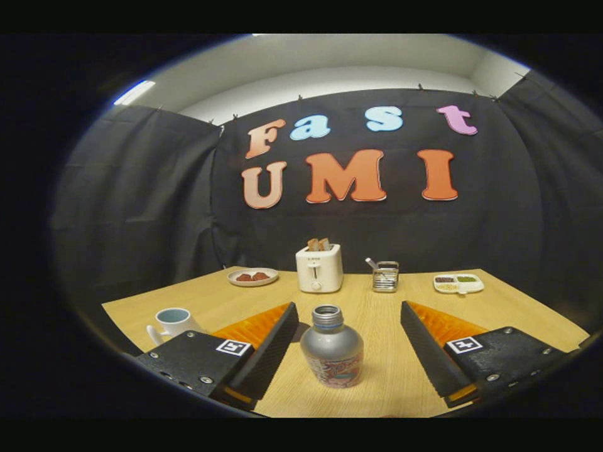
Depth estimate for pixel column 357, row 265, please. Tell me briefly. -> The depth is 89.5 centimeters.
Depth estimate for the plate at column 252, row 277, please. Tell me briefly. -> The depth is 81.5 centimeters.
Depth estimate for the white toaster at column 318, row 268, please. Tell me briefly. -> The depth is 62.0 centimeters.
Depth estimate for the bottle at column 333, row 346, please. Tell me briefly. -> The depth is 17.3 centimeters.
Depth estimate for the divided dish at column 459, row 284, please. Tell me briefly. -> The depth is 45.1 centimeters.
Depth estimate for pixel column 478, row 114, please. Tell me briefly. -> The depth is 55.6 centimeters.
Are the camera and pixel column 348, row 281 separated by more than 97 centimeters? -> nope
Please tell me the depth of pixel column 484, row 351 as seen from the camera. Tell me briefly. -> Pixel column 484, row 351 sits about 4.3 centimeters away.
